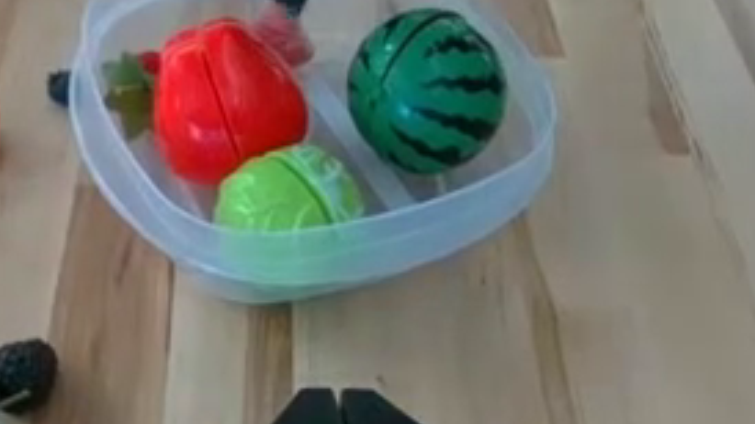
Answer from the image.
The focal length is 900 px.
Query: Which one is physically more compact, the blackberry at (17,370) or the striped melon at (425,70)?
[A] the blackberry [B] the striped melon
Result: A
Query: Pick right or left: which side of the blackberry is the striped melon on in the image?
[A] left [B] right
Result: B
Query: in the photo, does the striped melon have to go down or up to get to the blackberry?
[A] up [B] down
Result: B
